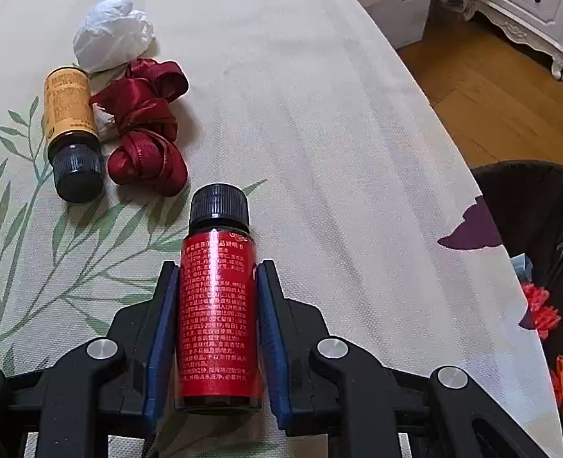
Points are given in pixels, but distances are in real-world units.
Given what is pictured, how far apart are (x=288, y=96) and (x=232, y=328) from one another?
12.0cm

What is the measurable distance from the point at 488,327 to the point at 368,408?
0.269 ft

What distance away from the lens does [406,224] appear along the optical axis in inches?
5.73

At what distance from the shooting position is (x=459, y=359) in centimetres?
11.9

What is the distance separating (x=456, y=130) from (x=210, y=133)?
43.78 inches

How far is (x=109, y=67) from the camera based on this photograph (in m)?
0.183

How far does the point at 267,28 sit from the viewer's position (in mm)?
215

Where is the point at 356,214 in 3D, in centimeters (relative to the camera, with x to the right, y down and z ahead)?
(2.8, -0.5, 14.7)

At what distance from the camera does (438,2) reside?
127.6cm

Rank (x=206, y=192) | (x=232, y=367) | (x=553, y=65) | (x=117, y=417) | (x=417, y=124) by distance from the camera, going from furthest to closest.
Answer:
(x=553, y=65) → (x=417, y=124) → (x=206, y=192) → (x=232, y=367) → (x=117, y=417)

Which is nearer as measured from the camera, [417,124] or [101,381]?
[101,381]

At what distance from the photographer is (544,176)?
0.271 m

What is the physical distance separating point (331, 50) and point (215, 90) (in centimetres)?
7.2

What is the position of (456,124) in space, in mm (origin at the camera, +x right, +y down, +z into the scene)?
(549, -299, 1106)

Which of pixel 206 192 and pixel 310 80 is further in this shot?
pixel 310 80

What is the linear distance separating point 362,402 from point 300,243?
3.03 inches

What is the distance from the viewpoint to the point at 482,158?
1.043m

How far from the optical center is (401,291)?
13.1 centimetres

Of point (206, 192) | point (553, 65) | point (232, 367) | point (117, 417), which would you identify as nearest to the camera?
point (117, 417)

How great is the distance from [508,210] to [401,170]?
7.52 inches

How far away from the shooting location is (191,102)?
0.578ft

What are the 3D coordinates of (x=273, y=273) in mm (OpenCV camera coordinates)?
(-2, 13, 112)
